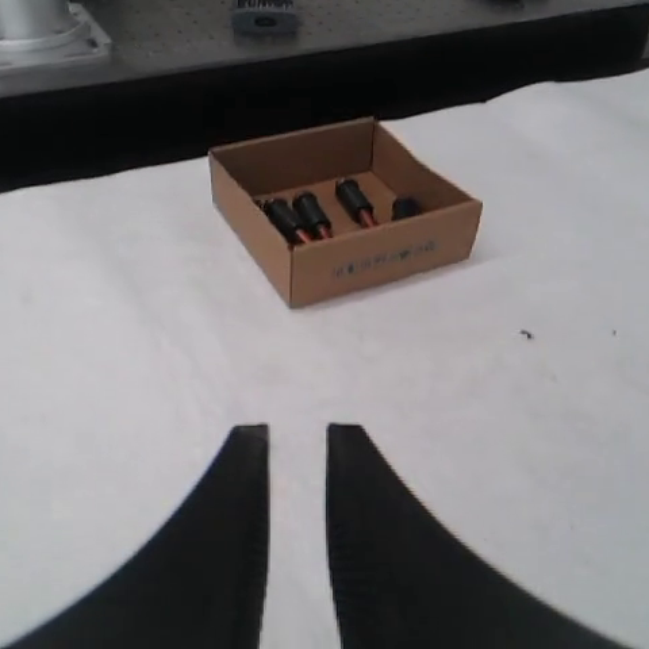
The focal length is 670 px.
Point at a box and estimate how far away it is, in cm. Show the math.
Location: (377, 261)
Opposite edges: (234, 231), (457, 187)
Size in the image = √((457 − 234)² + (231 − 187)²) = 227 px
Real size ≈ 16.6 cm
Distance = focal length × real size ÷ size in the image = 670 × 16.6 ÷ 227 = 49.0 cm
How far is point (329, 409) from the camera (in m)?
0.380
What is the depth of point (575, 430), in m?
0.373
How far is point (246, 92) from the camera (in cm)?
63.9
